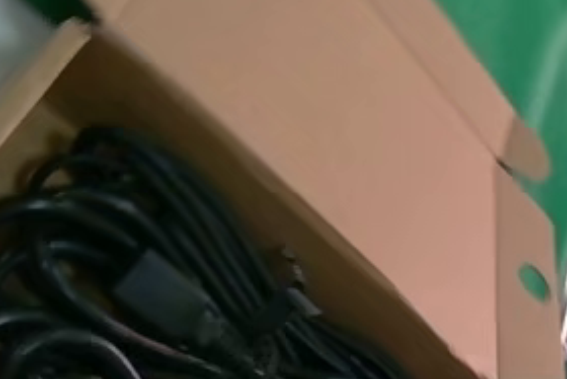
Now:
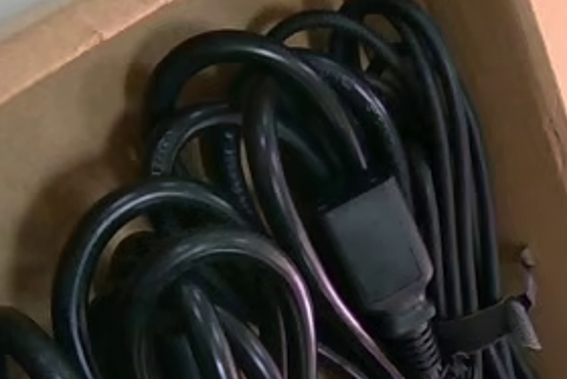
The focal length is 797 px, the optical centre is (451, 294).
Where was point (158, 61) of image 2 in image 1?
out of view
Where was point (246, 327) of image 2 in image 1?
out of view
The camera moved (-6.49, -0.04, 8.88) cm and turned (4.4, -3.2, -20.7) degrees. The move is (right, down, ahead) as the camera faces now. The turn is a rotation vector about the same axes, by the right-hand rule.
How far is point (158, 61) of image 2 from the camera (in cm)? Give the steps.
Same point in image 1: out of view, so can't triangulate
Depth ≈ 17.7 cm
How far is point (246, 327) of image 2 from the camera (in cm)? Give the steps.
Same point in image 1: out of view, so can't triangulate
Depth ≈ 16.4 cm
